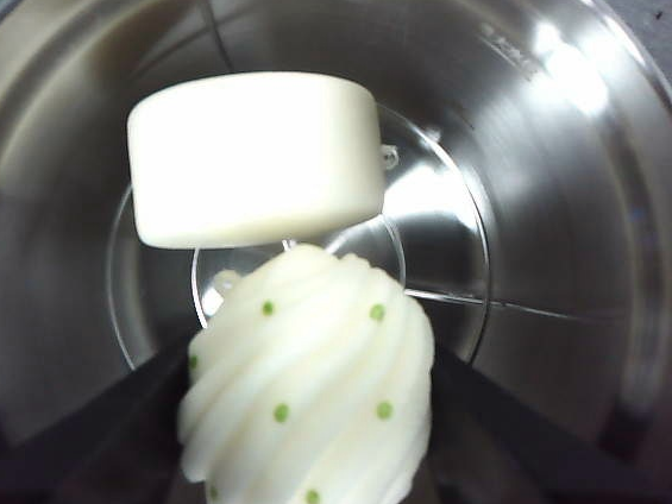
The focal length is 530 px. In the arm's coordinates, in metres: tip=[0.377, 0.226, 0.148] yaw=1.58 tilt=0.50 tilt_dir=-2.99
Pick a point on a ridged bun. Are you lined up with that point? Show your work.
Ridged bun: at (309, 394)
Where the gripper would land: (305, 349)
Error right in the picture ≈ 0.003 m
Error up in the picture ≈ -0.003 m
Picture right, in the arm's axes = (cos(yaw), sin(yaw)) = (cos(1.58), sin(1.58)) = (-0.009, 1.000)
Picture up, in the arm's axes = (-sin(yaw), cos(yaw)) = (-1.000, -0.009)
Move = error right × picture right + error up × picture up = 0.003 × (-0.009, 1.000) + (-0.003) × (-1.000, -0.009) = (0.003, 0.003) m
Target = tip + move = (0.377, 0.226) + (0.003, 0.003) = (0.380, 0.229) m
Length of the move = √(0.003² + 0.003²) = 0.004 m
Lined up (within 0.02 m)? 0.004 < 0.02, so yes
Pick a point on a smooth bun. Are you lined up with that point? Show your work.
Smooth bun: at (257, 156)
Where the gripper would land: (305, 349)
Error right in the picture ≈ -0.010 m
Error up in the picture ≈ 0.041 m
Picture right, in the arm's axes = (cos(yaw), sin(yaw)) = (cos(1.58), sin(1.58)) = (-0.009, 1.000)
Picture up, in the arm's axes = (-sin(yaw), cos(yaw)) = (-1.000, -0.009)
Move = error right × picture right + error up × picture up = -0.010 × (-0.009, 1.000) + 0.041 × (-1.000, -0.009) = (-0.041, -0.010) m
Target = tip + move = (0.377, 0.226) + (-0.041, -0.010) = (0.336, 0.216) m
Length of the move = √((-0.041)² + (-0.010)²) = 0.042 m
Lined up (within 0.02 m)? 0.042 ≥ 0.02, so no
